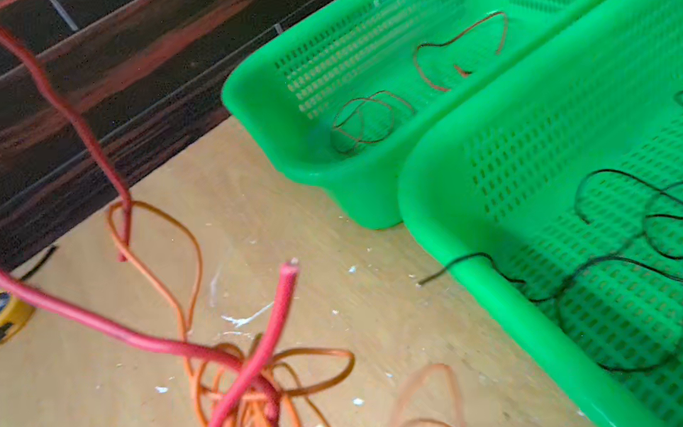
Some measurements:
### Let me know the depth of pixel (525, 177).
~0.333 m.

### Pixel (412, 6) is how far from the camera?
~0.550 m.

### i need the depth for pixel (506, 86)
~0.309 m.

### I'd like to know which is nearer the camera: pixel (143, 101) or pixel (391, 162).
Pixel (391, 162).

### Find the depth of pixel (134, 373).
~0.420 m.

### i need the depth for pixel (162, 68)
~0.688 m.

